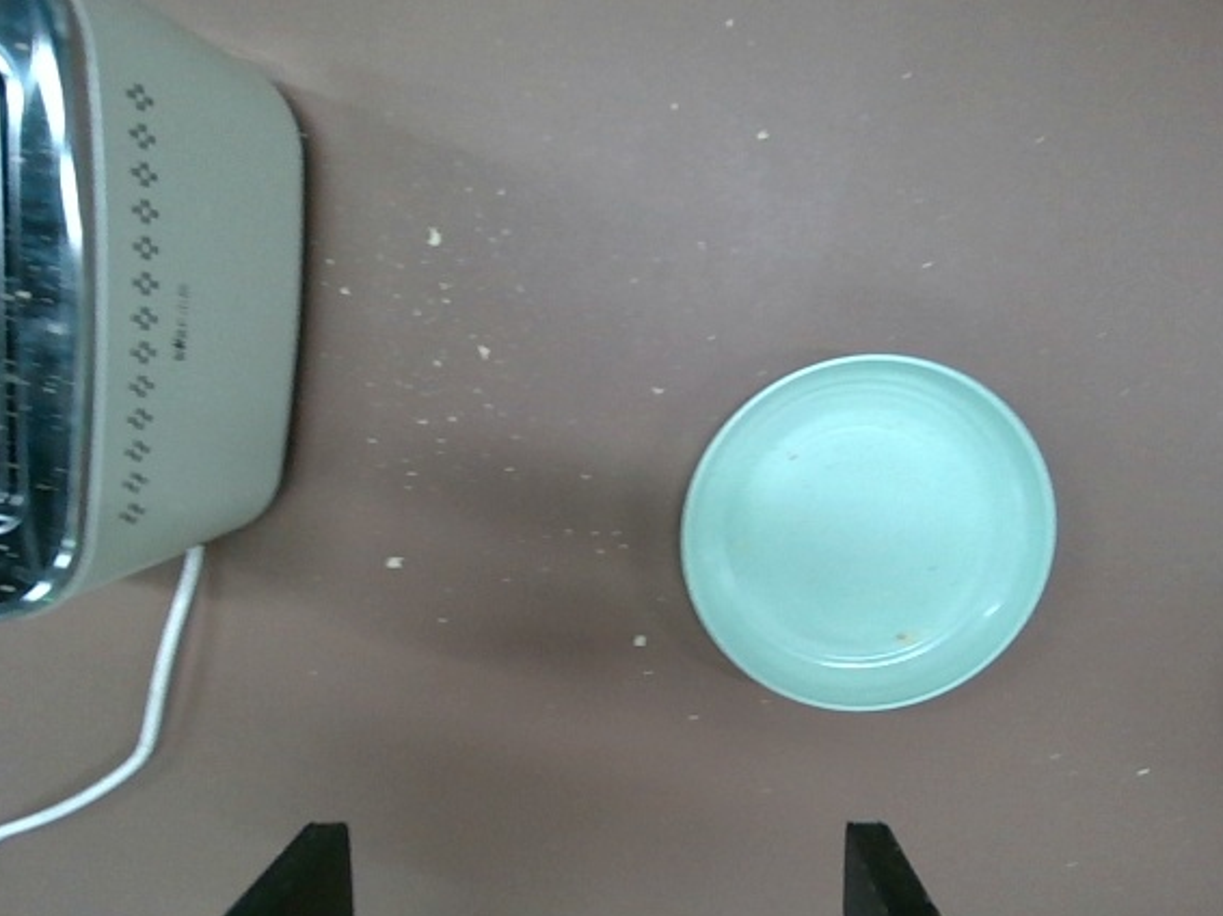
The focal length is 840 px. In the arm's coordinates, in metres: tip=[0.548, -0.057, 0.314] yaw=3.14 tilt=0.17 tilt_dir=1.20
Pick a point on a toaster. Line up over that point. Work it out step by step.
Toaster: at (117, 301)
Spot straight below the gripper: (670, 492)
Offset right in the picture ≈ -0.192 m
Offset up in the picture ≈ 0.109 m
Picture right, in the arm's axes = (cos(yaw), sin(yaw)) = (cos(3.14), sin(3.14)) = (-1.000, 0.002)
Picture up, in the arm's axes = (-sin(yaw), cos(yaw)) = (-0.002, -1.000)
Move = offset right × picture right + offset up × picture up = -0.192 × (-1.000, 0.002) + 0.109 × (-0.002, -1.000) = (0.192, -0.109) m
Goal = tip + move = (0.548, -0.057) + (0.192, -0.109) = (0.740, -0.166) m
Distance to move = √(0.192² + (-0.109)²) = 0.221 m
Lined up already (within 0.02 m)? 0.221 ≥ 0.02, so no
